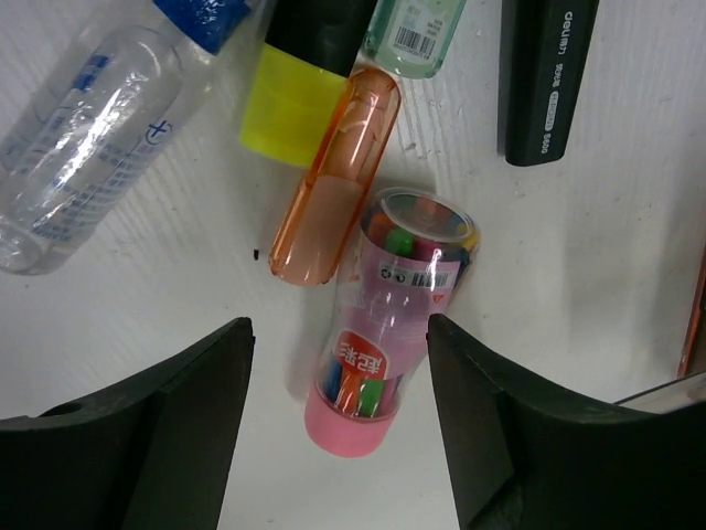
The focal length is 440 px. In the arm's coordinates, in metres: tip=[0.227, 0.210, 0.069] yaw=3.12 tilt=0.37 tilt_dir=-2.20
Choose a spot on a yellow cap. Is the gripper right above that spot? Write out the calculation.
Yellow cap: pixel (295, 94)
Going straight down, the gripper lands at: (324, 273)
Error right in the image ≈ -0.006 m
Error up in the image ≈ 0.070 m
Image right, in the arm's axes = (cos(yaw), sin(yaw)) = (cos(3.12), sin(3.12)) = (-1.000, 0.022)
Image up, in the arm's axes = (-sin(yaw), cos(yaw)) = (-0.022, -1.000)
Move = error right · image right + error up · image up = -0.006 · (-1.000, 0.022) + 0.070 · (-0.022, -1.000) = (0.004, -0.070) m
Target = tip + move = (0.227, 0.210) + (0.004, -0.070) = (0.231, 0.140) m
Length of the move = √(0.004² + (-0.070)²) = 0.070 m
Lined up (within 0.02 m)? 0.070 ≥ 0.02, so no
